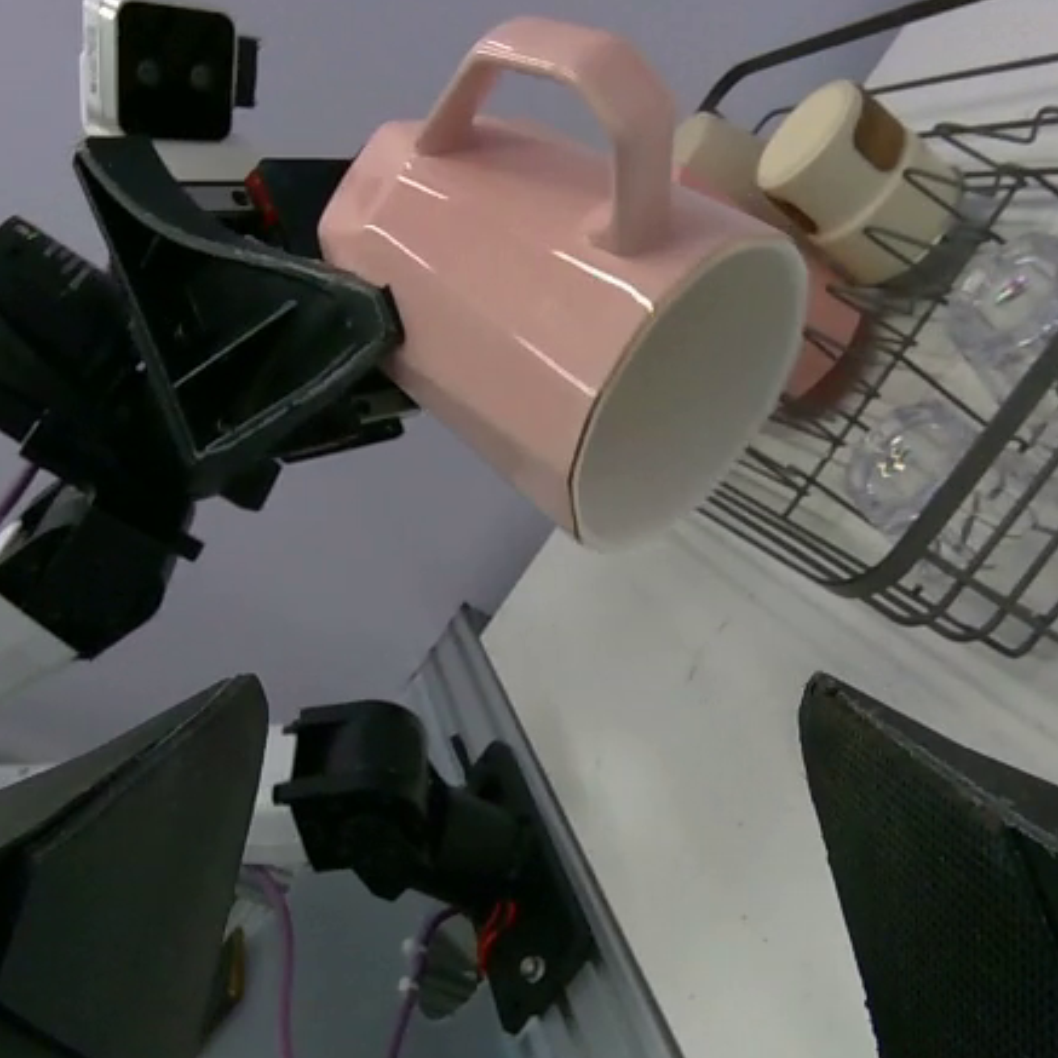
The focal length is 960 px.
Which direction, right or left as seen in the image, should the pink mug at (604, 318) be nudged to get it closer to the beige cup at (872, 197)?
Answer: Right.
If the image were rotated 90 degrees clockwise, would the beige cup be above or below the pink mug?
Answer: Below.
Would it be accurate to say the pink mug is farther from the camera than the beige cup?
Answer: No.
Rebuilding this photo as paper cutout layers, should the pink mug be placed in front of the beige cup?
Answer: Yes.
